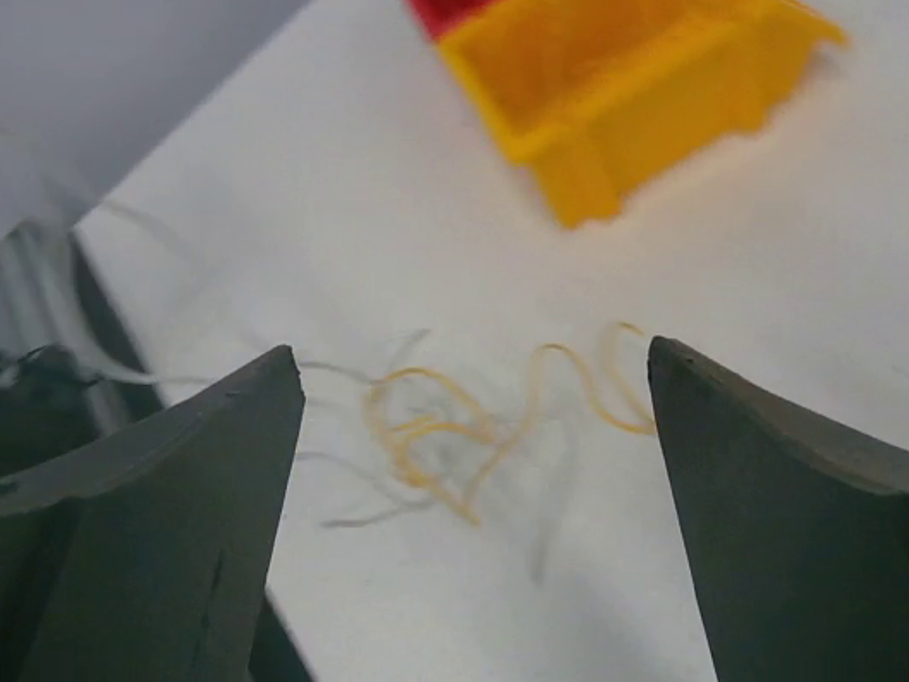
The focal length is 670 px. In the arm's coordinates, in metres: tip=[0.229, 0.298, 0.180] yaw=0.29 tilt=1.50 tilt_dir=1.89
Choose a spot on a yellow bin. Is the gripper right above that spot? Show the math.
Yellow bin: pixel (648, 76)
Going straight down, the gripper lands at: (645, 538)
Offset right in the picture: about 0.044 m
Offset up in the picture: about 0.180 m
Picture right, in the arm's axes = (cos(yaw), sin(yaw)) = (cos(0.29), sin(0.29)) = (0.958, 0.286)
Picture up, in the arm's axes = (-sin(yaw), cos(yaw)) = (-0.286, 0.958)
Move = offset right * picture right + offset up * picture up = 0.044 * (0.958, 0.286) + 0.180 * (-0.286, 0.958) = (-0.009, 0.185) m
New position = tip + move = (0.229, 0.298) + (-0.009, 0.185) = (0.220, 0.483) m
Distance to move = sqrt((-0.009)^2 + 0.185^2) = 0.185 m
Lined up (within 0.02 m)? 0.185 >= 0.02, so no
